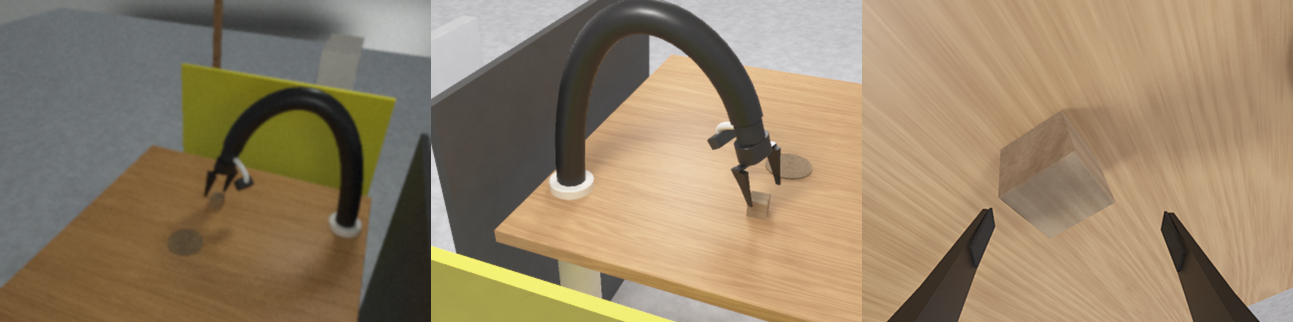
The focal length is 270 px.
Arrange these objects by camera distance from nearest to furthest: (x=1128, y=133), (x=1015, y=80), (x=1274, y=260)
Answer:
(x=1015, y=80)
(x=1128, y=133)
(x=1274, y=260)

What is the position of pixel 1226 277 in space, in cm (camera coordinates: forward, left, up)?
(28.1, -15.6, -12.2)

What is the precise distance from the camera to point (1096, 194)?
0.383ft

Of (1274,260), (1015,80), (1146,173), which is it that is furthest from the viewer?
(1274,260)

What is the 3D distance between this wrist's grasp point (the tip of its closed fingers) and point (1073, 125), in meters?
0.048

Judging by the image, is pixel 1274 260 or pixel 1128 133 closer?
pixel 1128 133

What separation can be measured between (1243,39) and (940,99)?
141 millimetres

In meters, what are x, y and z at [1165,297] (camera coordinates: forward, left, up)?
(0.280, -0.092, -0.143)

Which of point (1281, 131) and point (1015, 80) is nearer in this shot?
point (1015, 80)

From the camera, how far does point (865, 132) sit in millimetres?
118

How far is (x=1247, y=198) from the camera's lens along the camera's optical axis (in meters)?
0.204

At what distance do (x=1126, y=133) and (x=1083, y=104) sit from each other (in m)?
0.031

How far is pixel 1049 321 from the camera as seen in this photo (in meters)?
0.261

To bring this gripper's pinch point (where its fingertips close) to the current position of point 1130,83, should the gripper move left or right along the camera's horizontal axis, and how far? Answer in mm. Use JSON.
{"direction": "right", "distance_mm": 25}

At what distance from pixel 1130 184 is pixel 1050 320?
0.177 meters

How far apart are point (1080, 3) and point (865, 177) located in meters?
0.128

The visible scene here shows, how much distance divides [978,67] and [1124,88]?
0.066m

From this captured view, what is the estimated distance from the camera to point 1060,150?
0.351 feet

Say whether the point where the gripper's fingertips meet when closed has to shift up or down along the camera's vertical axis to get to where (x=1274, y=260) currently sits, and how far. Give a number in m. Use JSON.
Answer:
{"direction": "down", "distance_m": 0.079}

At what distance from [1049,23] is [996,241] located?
13.5 centimetres

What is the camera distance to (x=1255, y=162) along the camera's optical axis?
181 mm

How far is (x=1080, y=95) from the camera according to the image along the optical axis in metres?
0.127

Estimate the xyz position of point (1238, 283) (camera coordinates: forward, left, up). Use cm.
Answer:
(29.6, -17.7, -13.5)

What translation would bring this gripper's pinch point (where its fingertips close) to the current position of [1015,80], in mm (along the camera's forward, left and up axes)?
(2, 27, 60)

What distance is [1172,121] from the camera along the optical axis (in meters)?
0.147

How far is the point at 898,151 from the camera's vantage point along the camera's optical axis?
0.413 feet
